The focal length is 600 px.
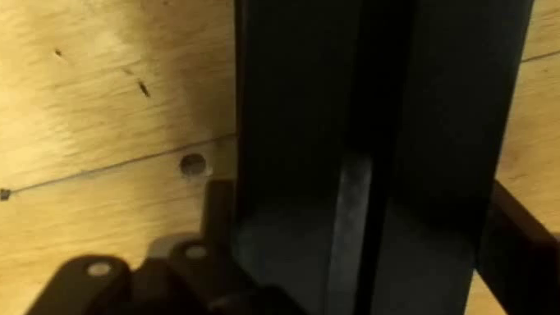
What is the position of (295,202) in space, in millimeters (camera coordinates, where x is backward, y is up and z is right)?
(-147, -11, 3)

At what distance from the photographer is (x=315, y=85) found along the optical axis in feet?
0.447

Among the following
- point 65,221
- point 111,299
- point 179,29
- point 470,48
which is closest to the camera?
point 111,299

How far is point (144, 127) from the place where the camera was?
209 mm

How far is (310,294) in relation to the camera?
0.157 meters

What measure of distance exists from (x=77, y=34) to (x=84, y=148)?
0.136ft

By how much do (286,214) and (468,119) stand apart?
1.90 inches

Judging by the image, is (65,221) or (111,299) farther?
(65,221)

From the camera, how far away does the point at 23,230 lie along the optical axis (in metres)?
0.220

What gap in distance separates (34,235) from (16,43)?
0.073 metres

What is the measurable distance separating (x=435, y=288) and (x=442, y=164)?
0.117 feet

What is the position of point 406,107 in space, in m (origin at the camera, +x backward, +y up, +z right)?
(-0.139, 0.012, 0.029)

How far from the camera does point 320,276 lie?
0.155 metres

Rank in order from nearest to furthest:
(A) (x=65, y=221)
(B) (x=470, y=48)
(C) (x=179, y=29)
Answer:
(B) (x=470, y=48) → (C) (x=179, y=29) → (A) (x=65, y=221)

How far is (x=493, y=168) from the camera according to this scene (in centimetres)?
15.0

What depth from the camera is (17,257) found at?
0.737ft

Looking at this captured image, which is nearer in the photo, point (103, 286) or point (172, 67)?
point (103, 286)

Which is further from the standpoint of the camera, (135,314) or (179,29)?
(179,29)

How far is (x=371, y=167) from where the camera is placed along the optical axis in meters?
0.157

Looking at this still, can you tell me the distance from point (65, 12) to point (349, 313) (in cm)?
12.8

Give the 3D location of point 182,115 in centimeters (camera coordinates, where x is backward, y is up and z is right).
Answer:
(-20.9, 1.5, -3.4)

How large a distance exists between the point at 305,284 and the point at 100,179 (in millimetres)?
96

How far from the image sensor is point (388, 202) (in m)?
0.149
